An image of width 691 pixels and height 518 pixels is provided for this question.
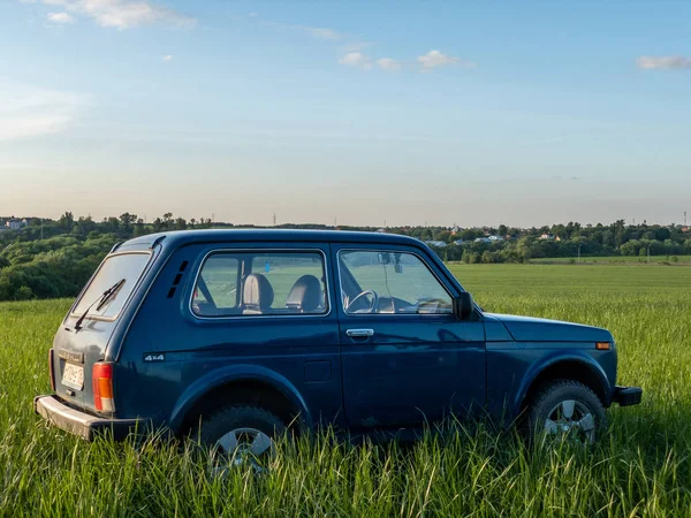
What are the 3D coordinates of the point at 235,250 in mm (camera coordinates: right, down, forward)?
(-735, -58, 5512)

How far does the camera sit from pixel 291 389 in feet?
17.4

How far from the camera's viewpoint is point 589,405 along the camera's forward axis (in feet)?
21.0

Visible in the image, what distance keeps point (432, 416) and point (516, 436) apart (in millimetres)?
608

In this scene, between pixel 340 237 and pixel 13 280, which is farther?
pixel 13 280

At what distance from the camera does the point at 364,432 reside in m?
5.67

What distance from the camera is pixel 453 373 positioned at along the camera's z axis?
5.96 m

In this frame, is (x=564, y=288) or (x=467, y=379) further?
(x=564, y=288)

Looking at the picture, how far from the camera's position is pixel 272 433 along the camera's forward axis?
521cm

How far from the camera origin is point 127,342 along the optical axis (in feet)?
16.4

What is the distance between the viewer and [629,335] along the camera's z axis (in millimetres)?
16016

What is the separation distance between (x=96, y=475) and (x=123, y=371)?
705 millimetres

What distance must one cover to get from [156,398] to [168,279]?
0.76m

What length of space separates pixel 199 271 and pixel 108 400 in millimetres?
976

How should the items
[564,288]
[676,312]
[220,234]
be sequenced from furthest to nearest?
1. [564,288]
2. [676,312]
3. [220,234]

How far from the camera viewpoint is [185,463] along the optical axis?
4.71 m

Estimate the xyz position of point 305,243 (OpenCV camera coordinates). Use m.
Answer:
(-0.28, -0.11, 5.71)

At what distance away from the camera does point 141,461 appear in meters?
4.94

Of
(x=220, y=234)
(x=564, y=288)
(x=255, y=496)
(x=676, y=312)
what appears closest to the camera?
(x=255, y=496)

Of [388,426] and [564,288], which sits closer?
[388,426]

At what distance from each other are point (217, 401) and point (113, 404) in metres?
0.66

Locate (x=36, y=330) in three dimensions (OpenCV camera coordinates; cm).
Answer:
(-621, 145, 1656)

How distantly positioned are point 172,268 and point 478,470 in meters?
2.30
